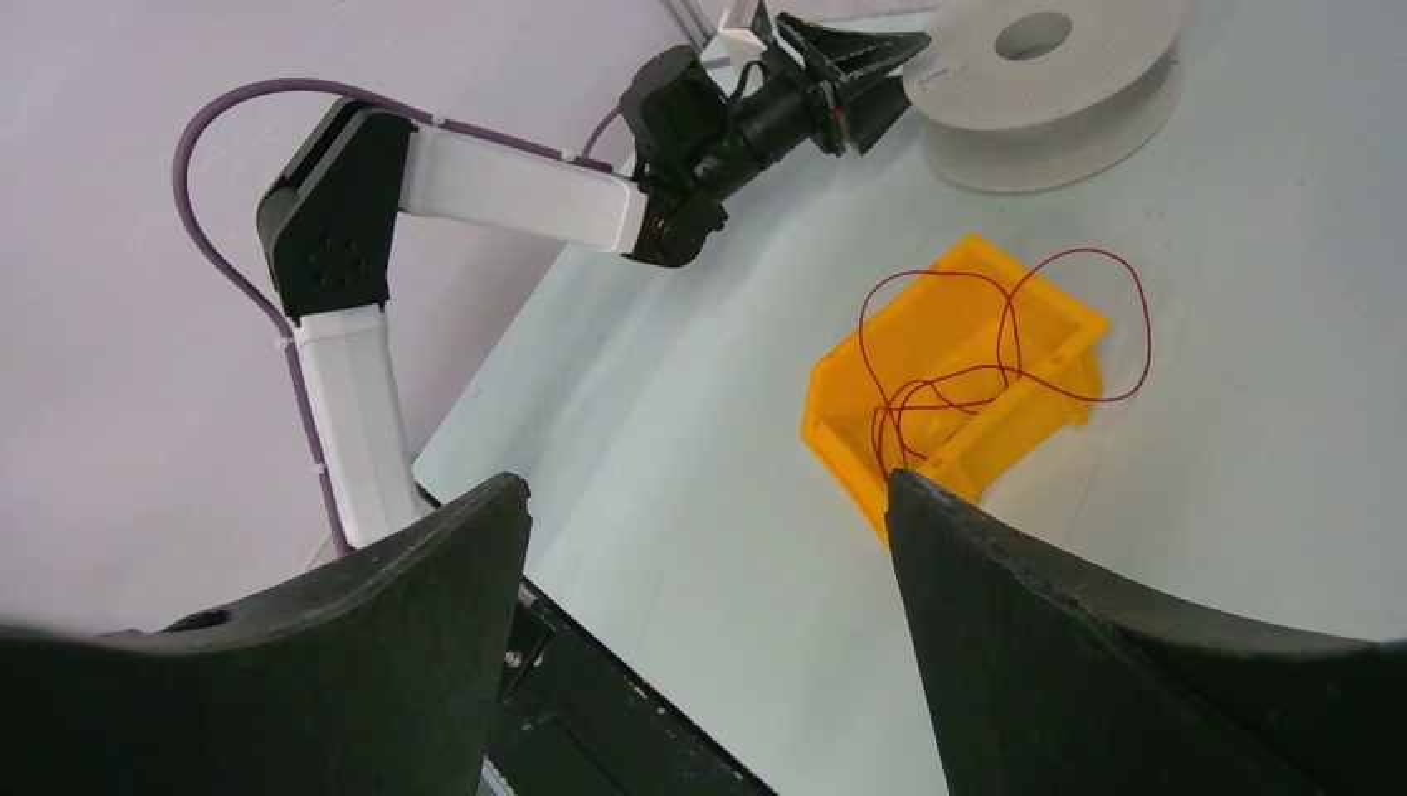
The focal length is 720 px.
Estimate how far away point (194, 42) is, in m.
0.645
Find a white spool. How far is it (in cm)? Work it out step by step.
Location: (1042, 82)
Edge pixels: (910, 96), (1178, 96)
Size in the image = 1178 - 910 = 268 px
Real size ~ 19.6 cm
Depth = focal length * real size / size in the image = 720 * 19.6 / 268 = 52.7 cm
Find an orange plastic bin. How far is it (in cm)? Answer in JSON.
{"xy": [929, 335], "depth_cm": 50.0}
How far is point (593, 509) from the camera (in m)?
0.642
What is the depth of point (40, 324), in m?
0.629
